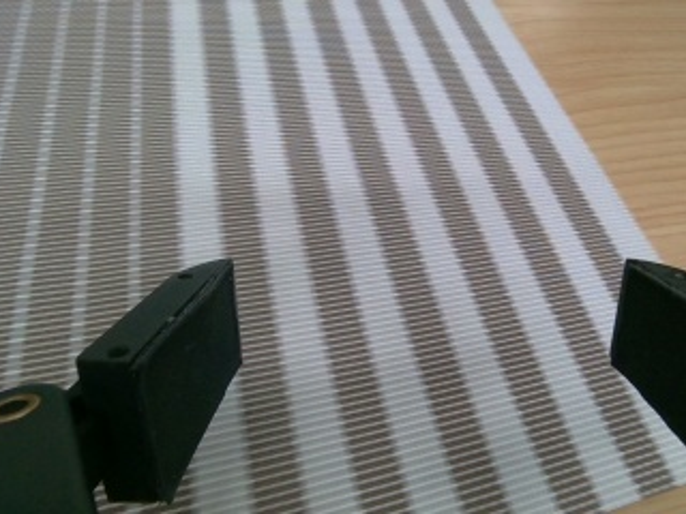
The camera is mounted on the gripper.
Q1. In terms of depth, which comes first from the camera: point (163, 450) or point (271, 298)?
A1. Point (163, 450), it seems.

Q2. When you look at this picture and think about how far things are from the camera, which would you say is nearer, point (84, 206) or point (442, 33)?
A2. Going with point (84, 206).

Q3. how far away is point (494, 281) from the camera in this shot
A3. 14 centimetres.

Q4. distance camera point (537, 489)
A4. 11 centimetres, roughly.

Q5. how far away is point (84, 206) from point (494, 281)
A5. Around 12 centimetres, point to point.

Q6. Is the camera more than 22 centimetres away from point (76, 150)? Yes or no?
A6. No

